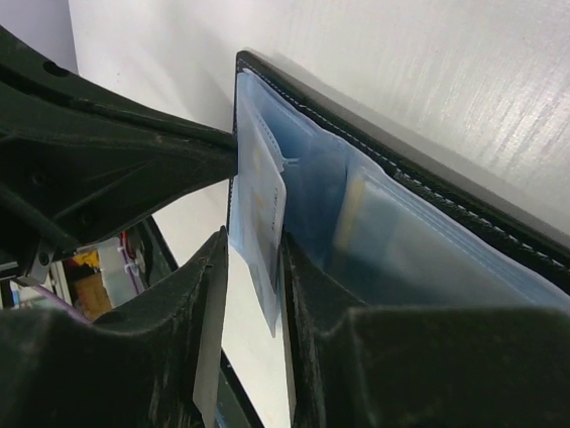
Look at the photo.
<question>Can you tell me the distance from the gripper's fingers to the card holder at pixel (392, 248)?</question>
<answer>2.2 inches</answer>
